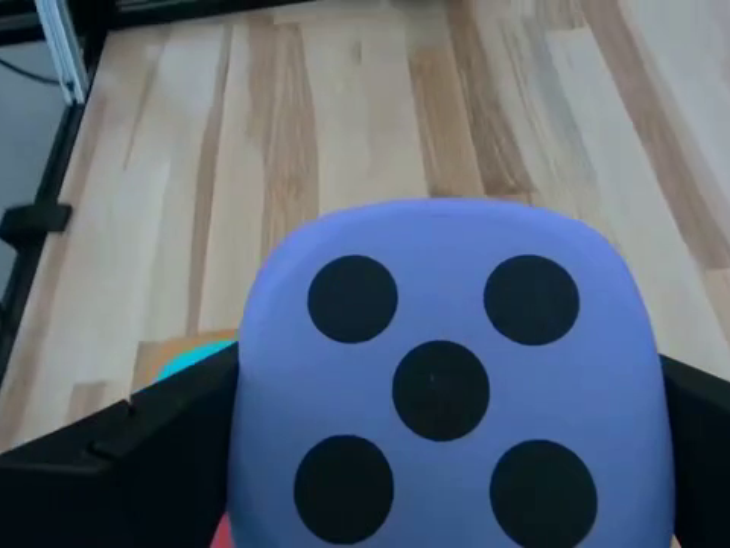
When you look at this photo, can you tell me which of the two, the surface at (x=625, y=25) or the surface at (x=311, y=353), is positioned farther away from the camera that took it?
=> Looking at the surface at (x=625, y=25) and the surface at (x=311, y=353), the one further back is the surface at (x=625, y=25).
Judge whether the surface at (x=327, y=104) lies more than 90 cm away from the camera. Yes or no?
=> No.
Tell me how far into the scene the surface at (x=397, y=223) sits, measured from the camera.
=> From where the picture was taken, the surface at (x=397, y=223) is about 9.2 cm away.
